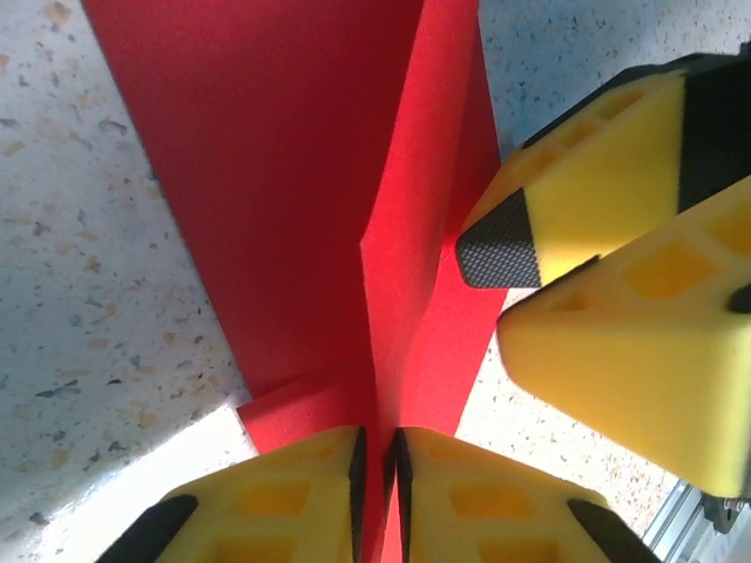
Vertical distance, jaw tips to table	31 mm
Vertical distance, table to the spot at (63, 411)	0 mm
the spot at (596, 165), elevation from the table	38 mm
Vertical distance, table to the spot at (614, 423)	65 mm
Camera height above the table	101 mm
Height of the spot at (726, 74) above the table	54 mm
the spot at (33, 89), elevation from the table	0 mm
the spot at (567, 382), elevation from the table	58 mm
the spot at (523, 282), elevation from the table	25 mm
